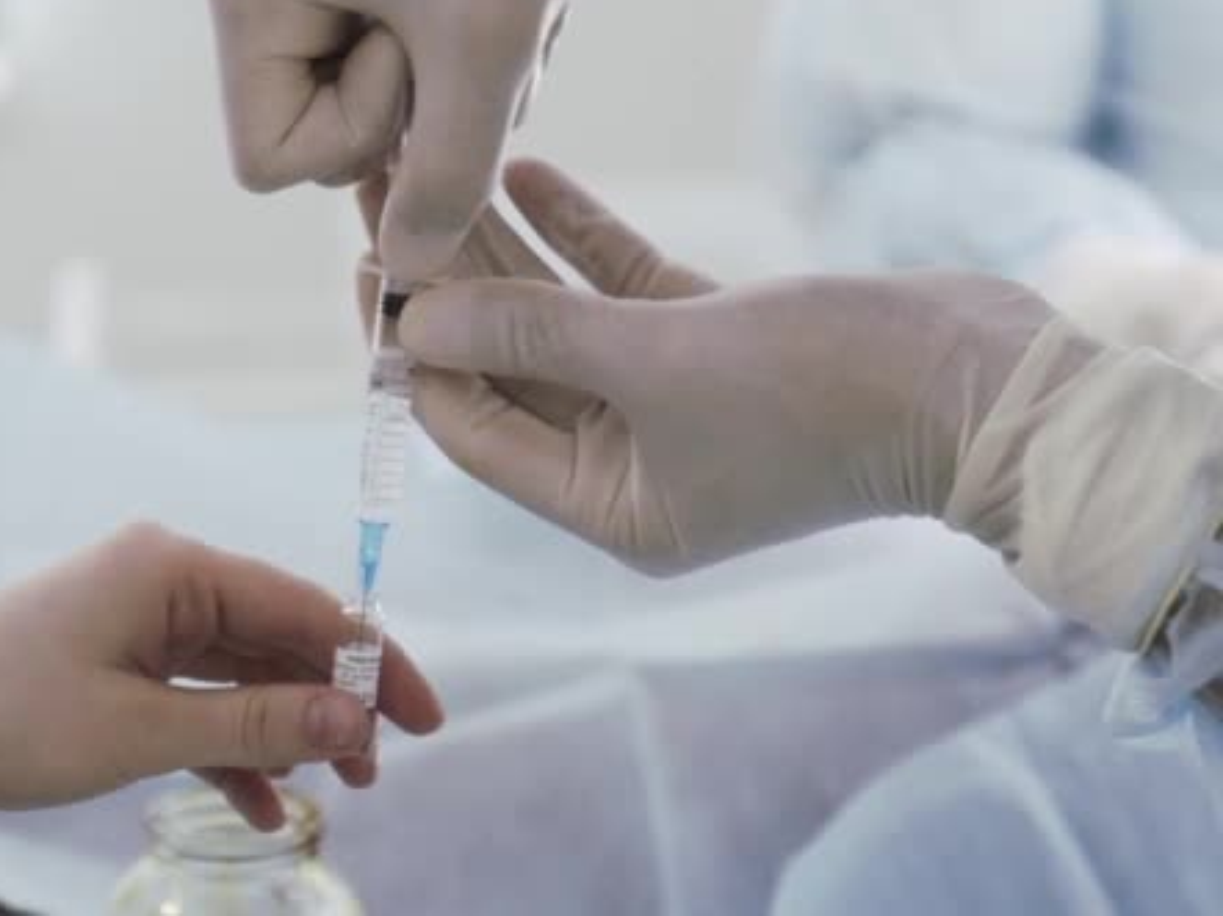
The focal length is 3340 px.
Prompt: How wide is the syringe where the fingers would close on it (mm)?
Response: 11 millimetres

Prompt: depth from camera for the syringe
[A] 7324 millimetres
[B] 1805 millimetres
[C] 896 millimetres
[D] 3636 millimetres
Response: [C]

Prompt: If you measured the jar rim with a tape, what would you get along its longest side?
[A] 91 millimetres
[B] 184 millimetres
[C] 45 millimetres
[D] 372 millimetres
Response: [C]

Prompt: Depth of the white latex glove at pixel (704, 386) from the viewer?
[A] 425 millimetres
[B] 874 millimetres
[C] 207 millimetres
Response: [B]

